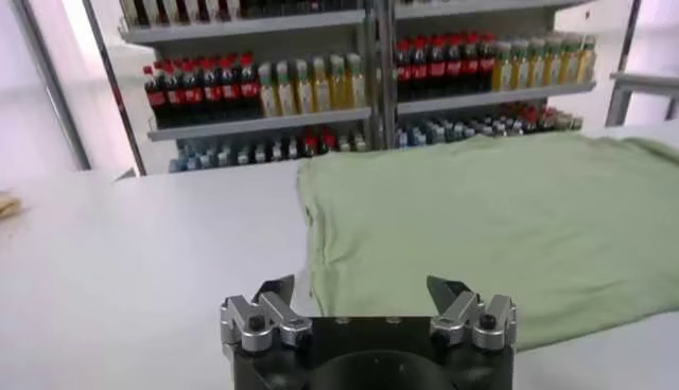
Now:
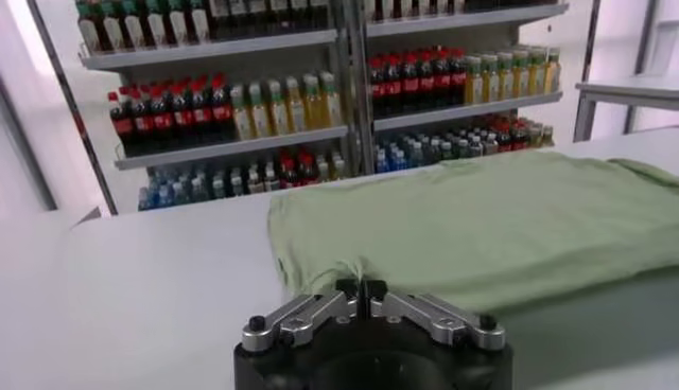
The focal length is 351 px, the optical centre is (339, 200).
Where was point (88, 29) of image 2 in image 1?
[127, 3]
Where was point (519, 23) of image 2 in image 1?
[555, 9]
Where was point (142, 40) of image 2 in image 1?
[177, 16]
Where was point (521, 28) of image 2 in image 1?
[557, 13]
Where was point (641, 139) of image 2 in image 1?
out of view
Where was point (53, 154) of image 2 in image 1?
[91, 125]
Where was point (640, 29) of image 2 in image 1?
out of view
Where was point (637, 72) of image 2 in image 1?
out of view
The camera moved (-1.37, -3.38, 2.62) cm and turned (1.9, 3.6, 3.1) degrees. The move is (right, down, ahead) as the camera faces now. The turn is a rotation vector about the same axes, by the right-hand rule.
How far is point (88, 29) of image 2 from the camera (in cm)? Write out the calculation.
In image 1: (127, 3)
Lens distortion: small
Corrected for the turn = (127, 3) rotated by (-1.9, -3.6, -3.1) degrees = (89, 23)
Parallax in y = 23 − 29 = -6 px, too small to triangulate
Depth ≈ 116.4 cm
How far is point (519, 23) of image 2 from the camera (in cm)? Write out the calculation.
In image 1: (555, 9)
Lens distortion: small
Corrected for the turn = (555, 9) rotated by (-1.9, -3.6, -3.1) degrees = (513, 20)
Parallax in x = 513 − 519 = -6 px, too small to triangulate
Depth ≈ 173.0 cm
